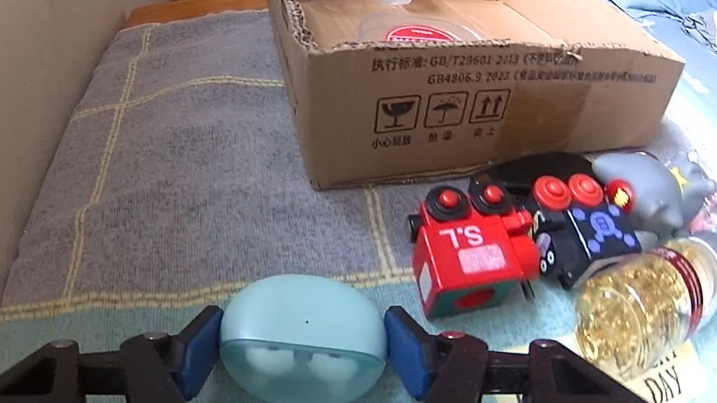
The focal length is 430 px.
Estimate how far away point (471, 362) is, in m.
0.09
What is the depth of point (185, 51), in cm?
31.2
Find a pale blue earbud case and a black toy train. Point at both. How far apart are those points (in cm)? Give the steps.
Pale blue earbud case: pixel (304, 339), depth ≈ 12.6 cm
Black toy train: pixel (584, 230), depth ≈ 15.8 cm
Gap across the image ≈ 12.7 cm
Depth gap = 15.8 - 12.6 = 3.2 cm
Distance = √(gap across the image² + depth gap²) = √(12.7² + 3.2²) = 13.1 cm
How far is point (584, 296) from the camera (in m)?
0.14
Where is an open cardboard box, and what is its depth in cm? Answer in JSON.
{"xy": [482, 98], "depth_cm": 18.2}
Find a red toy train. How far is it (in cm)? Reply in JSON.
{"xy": [471, 257], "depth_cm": 15.2}
